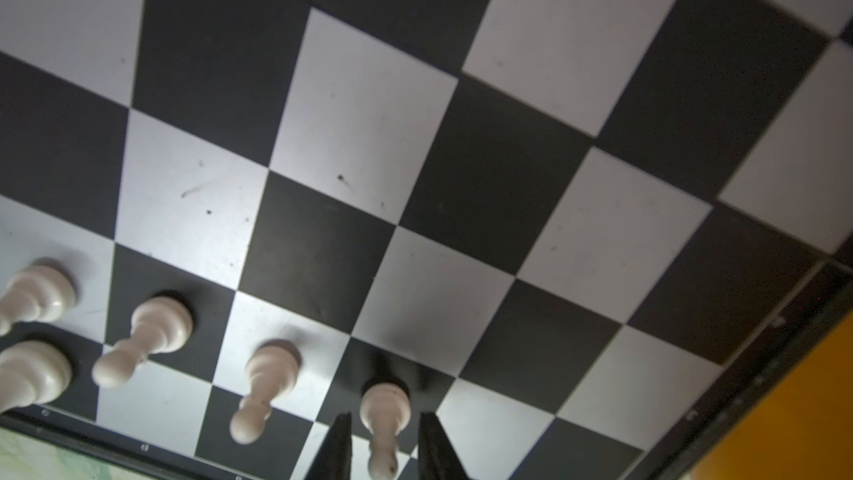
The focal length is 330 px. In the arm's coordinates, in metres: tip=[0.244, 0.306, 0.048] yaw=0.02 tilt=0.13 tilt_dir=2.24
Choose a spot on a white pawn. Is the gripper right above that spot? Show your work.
White pawn: at (382, 436)
Where the gripper would land: (380, 432)
Error right in the picture ≈ 0.001 m
Error up in the picture ≈ 0.002 m
Picture right, in the arm's axes = (cos(yaw), sin(yaw)) = (cos(0.02), sin(0.02)) = (1.000, 0.020)
Picture up, in the arm's axes = (-sin(yaw), cos(yaw)) = (-0.020, 1.000)
Move = error right * picture right + error up * picture up = 0.001 * (1.000, 0.020) + 0.002 * (-0.020, 1.000) = (0.001, 0.002) m
New position = tip + move = (0.244, 0.306) + (0.001, 0.002) = (0.245, 0.308) m
Length of the move = sqrt(0.001^2 + 0.002^2) = 0.002 m
Lined up (within 0.02 m)? 0.002 < 0.02, so yes
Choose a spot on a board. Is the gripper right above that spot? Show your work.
Board: at (370, 107)
Where the gripper would land: (380, 432)
Error right in the picture ≈ -0.003 m
Error up in the picture ≈ 0.081 m
Picture right, in the arm's axes = (cos(yaw), sin(yaw)) = (cos(0.02), sin(0.02)) = (1.000, 0.020)
Picture up, in the arm's axes = (-sin(yaw), cos(yaw)) = (-0.020, 1.000)
Move = error right * picture right + error up * picture up = -0.003 * (1.000, 0.020) + 0.081 * (-0.020, 1.000) = (-0.005, 0.081) m
New position = tip + move = (0.244, 0.306) + (-0.005, 0.081) = (0.239, 0.387) m
Length of the move = sqrt((-0.005)^2 + 0.081^2) = 0.081 m
Lined up (within 0.02 m)? 0.081 >= 0.02, so no
